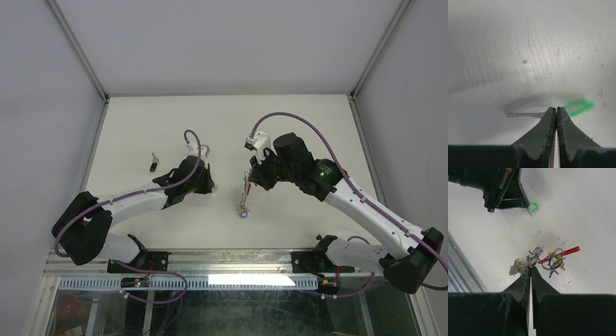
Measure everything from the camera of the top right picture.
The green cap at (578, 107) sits 0.19 m from the camera.
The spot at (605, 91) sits 0.20 m from the camera.
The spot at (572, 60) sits 0.19 m from the camera.
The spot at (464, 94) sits 0.17 m from the camera.
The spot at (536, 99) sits 0.19 m from the camera.
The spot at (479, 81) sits 0.17 m from the camera.
